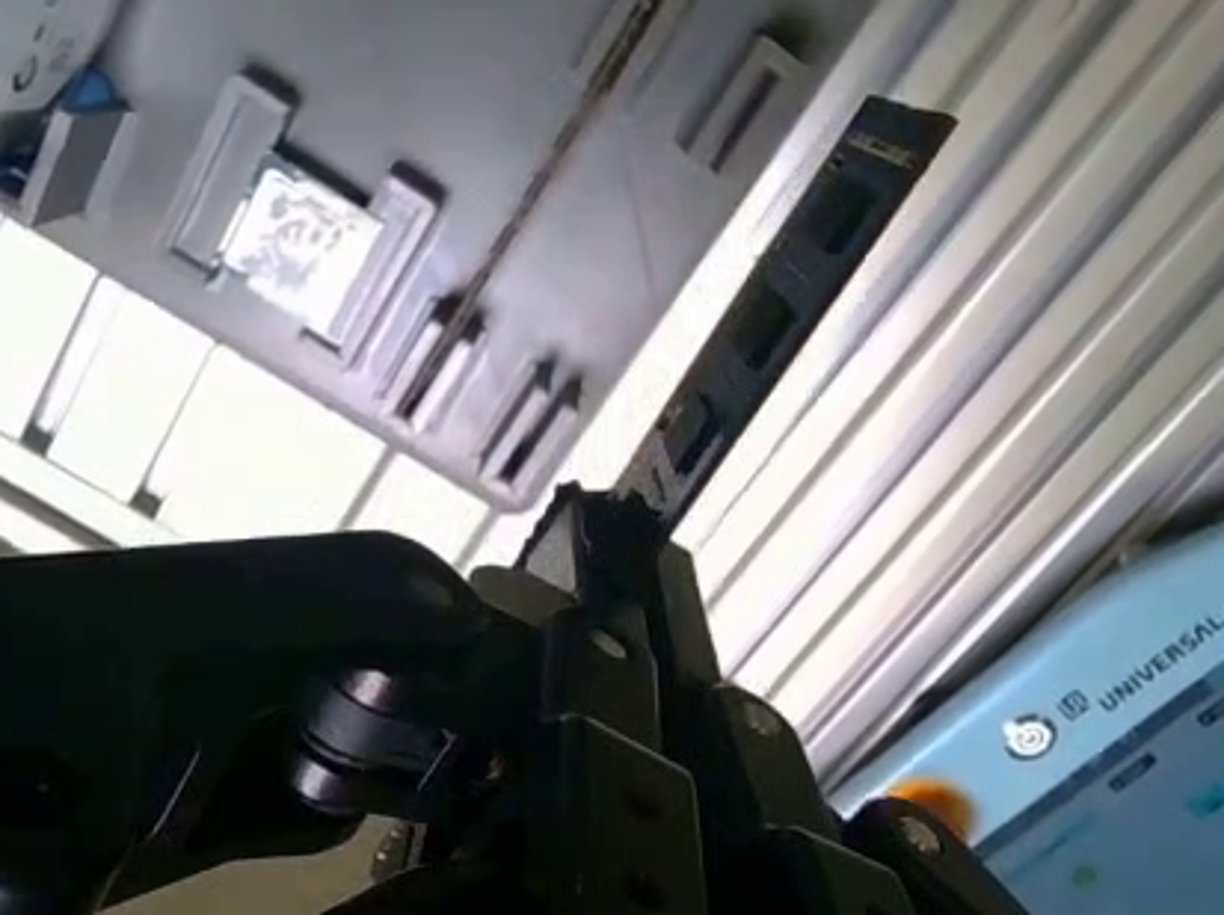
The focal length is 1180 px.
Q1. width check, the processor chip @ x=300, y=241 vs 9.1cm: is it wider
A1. no

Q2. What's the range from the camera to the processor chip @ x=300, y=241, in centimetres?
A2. 33.2

